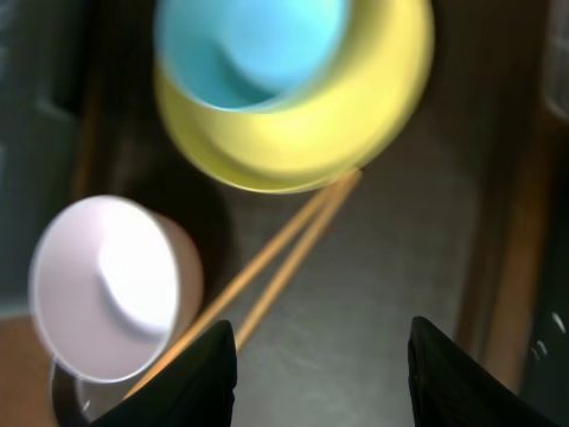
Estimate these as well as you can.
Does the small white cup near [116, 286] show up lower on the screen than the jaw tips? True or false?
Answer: false
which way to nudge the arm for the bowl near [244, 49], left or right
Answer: left
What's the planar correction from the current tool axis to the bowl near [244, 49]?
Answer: left by 5.1 cm / up by 6.3 cm
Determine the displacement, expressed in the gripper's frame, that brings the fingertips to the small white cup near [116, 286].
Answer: left by 15.4 cm / down by 10.5 cm / forward by 17.3 cm
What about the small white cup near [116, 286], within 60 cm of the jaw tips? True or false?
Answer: true
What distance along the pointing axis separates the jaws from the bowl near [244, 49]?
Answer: 22.4 cm
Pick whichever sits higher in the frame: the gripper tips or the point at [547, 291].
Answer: the point at [547, 291]
